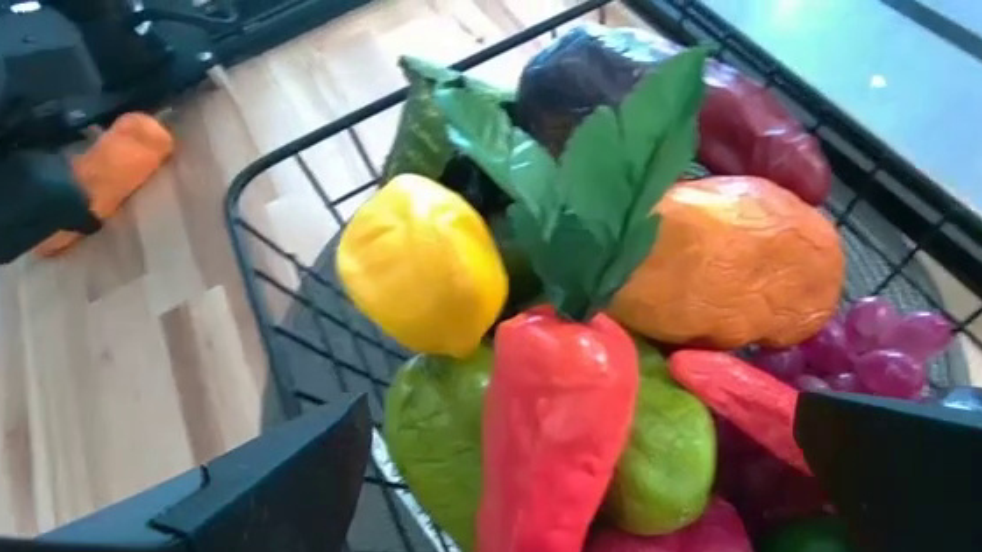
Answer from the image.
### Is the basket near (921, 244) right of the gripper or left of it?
From what I can see, right.

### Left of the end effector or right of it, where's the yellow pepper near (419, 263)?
Going by the photo, left.

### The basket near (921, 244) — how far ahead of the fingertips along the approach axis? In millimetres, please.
Approx. 203 millimetres.

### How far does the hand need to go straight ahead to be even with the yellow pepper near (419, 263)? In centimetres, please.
Close to 7.4 centimetres.

